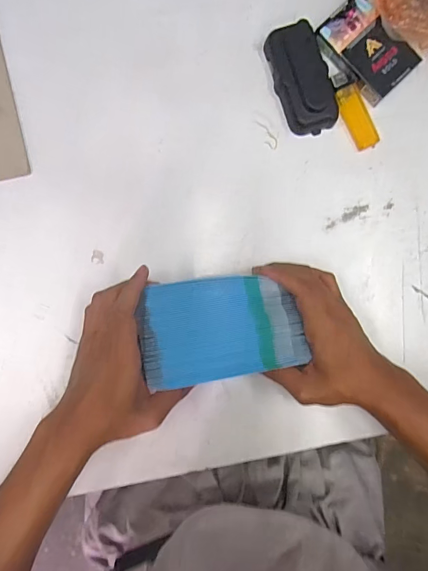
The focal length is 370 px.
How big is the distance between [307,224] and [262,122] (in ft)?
0.379

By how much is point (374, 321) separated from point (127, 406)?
10.27 inches

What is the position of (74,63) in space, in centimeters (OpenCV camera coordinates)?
(-14.1, -22.3, 37.2)

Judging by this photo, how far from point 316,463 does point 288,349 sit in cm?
16.6

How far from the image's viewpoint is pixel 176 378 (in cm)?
32.4

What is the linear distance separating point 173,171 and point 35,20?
0.656 ft

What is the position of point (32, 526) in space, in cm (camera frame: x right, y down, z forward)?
(-14.6, 19.4, 29.7)

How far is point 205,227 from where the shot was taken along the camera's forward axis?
1.253ft

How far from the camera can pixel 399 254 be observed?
389 millimetres

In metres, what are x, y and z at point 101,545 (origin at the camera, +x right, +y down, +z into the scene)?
(-0.119, 0.276, 0.392)

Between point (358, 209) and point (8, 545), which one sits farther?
point (358, 209)

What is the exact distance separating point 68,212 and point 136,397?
19.6 centimetres

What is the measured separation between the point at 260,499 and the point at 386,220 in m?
0.313

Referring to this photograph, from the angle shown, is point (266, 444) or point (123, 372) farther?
point (266, 444)

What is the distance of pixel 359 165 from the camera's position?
1.276 feet

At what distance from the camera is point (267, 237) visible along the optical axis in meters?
0.382

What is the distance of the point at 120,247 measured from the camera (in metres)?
0.375

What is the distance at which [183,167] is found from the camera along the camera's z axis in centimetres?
38.1

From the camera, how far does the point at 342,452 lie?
42.2cm

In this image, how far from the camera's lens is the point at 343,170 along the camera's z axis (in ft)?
1.270

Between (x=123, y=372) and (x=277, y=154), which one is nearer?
(x=123, y=372)
